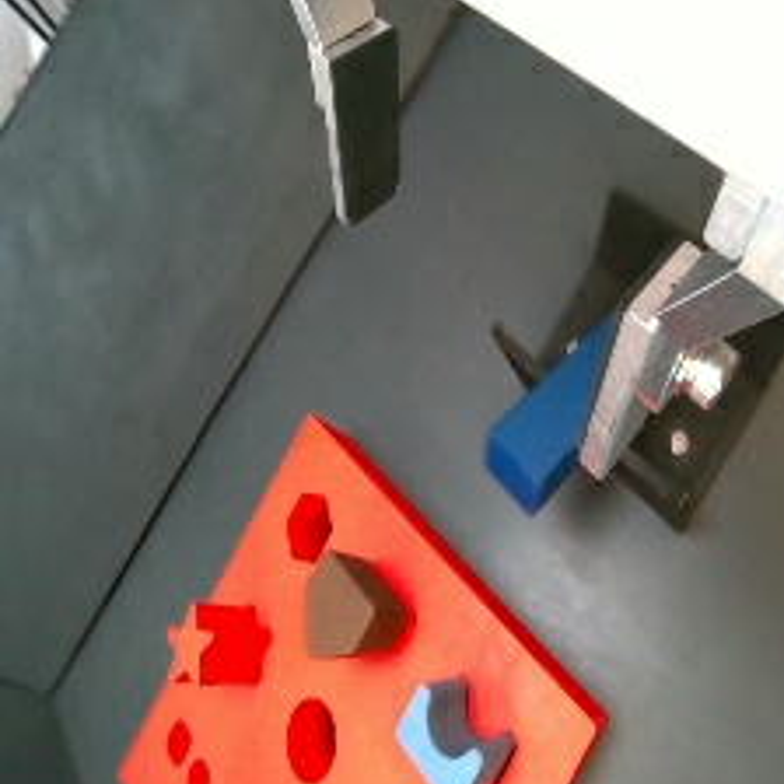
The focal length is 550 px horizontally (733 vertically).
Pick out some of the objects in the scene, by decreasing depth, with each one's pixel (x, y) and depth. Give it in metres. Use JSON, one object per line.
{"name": "red star block", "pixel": [215, 645], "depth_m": 0.310}
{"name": "brown pentagon block", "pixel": [348, 610], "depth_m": 0.276}
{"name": "blue block", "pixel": [533, 449], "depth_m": 0.251}

